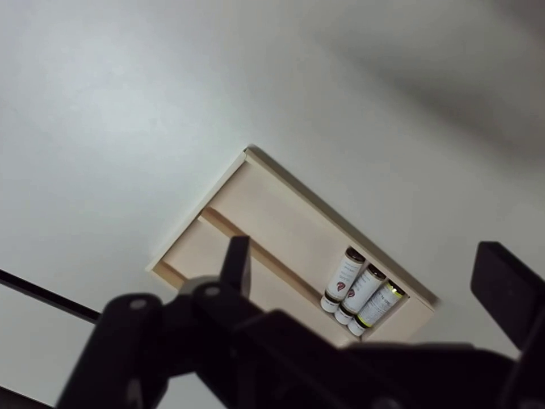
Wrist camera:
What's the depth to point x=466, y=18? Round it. 15 inches
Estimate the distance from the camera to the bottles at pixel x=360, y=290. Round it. 19 inches
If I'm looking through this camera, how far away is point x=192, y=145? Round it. 18 inches
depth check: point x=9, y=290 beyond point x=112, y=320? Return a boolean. true
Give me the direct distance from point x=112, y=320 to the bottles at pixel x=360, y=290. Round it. 16 inches
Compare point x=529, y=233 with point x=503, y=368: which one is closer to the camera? point x=503, y=368
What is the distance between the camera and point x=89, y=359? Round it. 4 inches
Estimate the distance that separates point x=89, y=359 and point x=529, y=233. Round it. 19 inches
